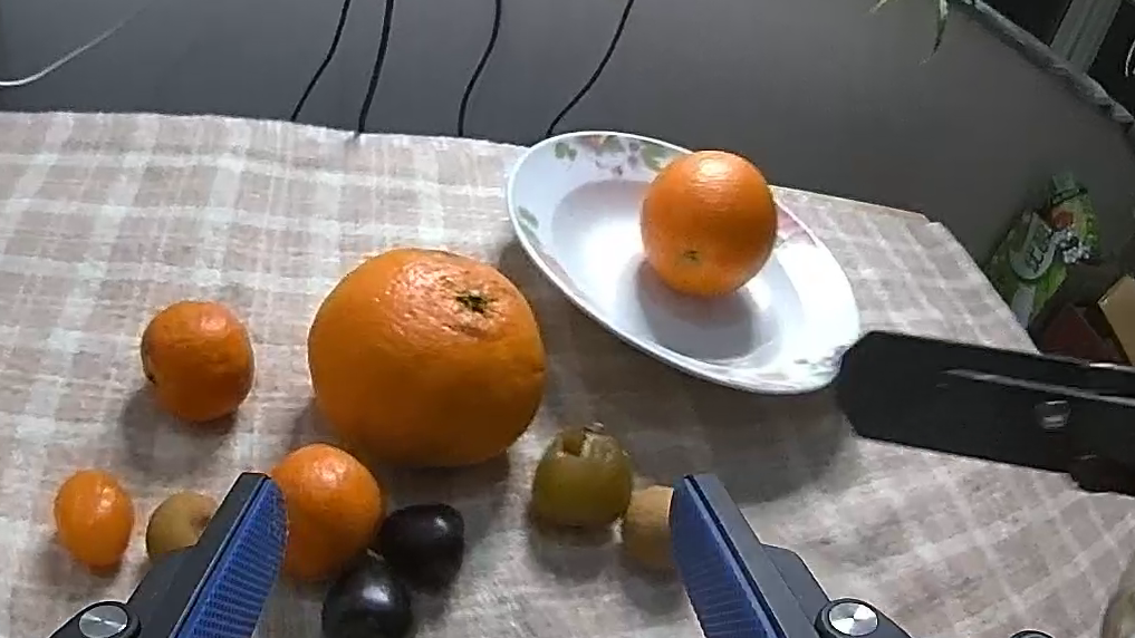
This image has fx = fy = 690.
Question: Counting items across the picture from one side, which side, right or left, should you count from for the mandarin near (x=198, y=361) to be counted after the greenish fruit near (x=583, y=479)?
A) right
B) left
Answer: A) right

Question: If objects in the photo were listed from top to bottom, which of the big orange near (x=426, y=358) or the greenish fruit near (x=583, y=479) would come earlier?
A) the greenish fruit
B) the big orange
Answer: B) the big orange

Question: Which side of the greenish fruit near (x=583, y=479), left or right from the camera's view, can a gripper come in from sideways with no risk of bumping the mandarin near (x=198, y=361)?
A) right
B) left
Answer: A) right

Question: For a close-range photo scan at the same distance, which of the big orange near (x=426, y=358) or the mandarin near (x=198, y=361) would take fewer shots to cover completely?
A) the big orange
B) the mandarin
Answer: B) the mandarin

